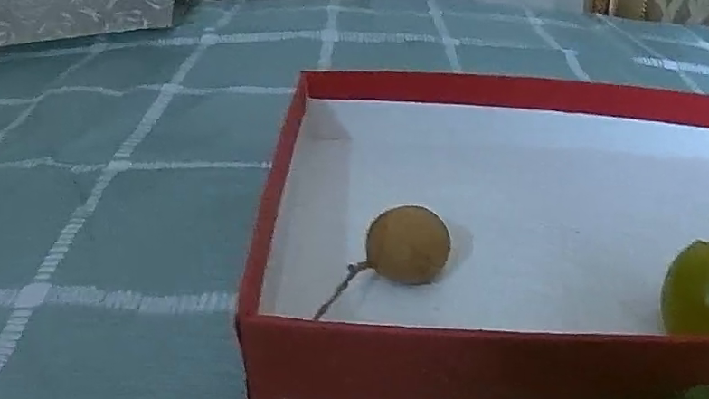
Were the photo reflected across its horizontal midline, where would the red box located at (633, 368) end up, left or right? right
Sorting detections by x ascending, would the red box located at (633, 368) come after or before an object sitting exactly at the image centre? after
